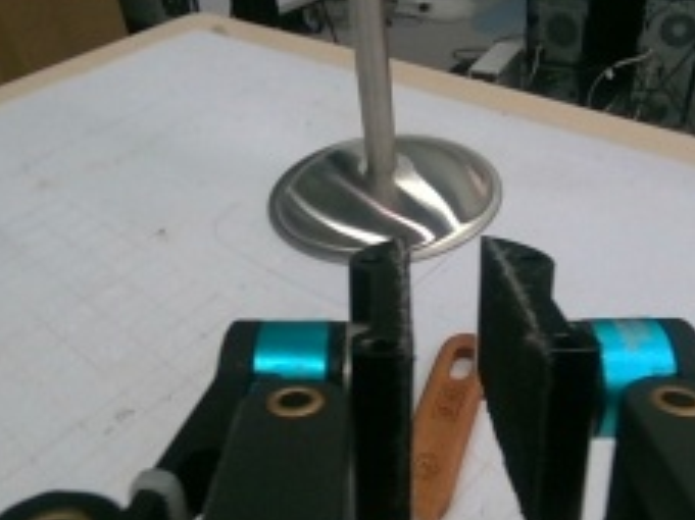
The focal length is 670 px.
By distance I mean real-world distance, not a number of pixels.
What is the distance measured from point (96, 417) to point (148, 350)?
1.73 inches

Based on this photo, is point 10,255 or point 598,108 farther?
point 598,108

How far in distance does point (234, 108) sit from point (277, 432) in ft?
1.694

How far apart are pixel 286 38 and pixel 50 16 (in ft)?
4.897

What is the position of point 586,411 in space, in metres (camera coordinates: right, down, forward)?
(0.027, 0.017, 0.073)

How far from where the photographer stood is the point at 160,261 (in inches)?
15.66

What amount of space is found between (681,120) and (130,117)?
1.571 m

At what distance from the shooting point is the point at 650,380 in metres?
0.068

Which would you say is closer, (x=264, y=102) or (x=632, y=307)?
(x=632, y=307)

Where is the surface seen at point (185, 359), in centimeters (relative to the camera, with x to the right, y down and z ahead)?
(-7.9, 4.9, 33.0)

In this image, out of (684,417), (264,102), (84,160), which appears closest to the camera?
(684,417)

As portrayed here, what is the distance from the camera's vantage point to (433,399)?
28.1cm

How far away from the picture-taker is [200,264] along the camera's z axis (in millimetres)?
389

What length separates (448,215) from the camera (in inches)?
15.31

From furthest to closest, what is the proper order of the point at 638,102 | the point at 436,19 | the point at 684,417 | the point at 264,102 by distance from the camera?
the point at 436,19, the point at 638,102, the point at 264,102, the point at 684,417

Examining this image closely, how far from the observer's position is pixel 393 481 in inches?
3.40

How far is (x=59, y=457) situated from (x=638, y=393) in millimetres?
283

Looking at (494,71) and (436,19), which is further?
(436,19)

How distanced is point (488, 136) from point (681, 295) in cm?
19.4

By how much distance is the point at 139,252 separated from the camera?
408mm

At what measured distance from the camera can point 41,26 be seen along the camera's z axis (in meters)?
1.884

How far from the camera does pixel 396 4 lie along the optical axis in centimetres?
274.3

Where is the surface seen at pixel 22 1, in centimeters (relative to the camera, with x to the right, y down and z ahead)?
(-87.0, -69.5, 183.1)
